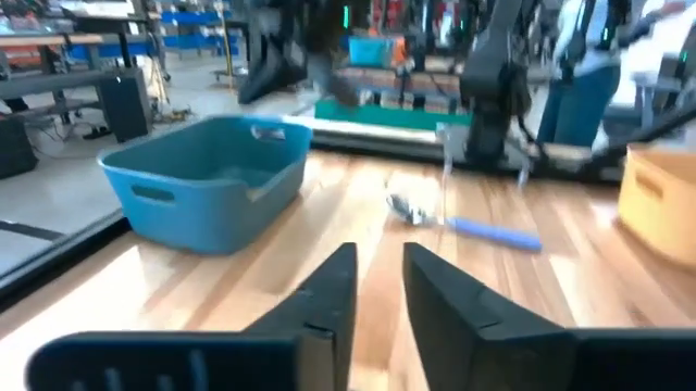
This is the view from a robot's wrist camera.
The z-distance from the camera to the handle located at 518,239 is 14 in.
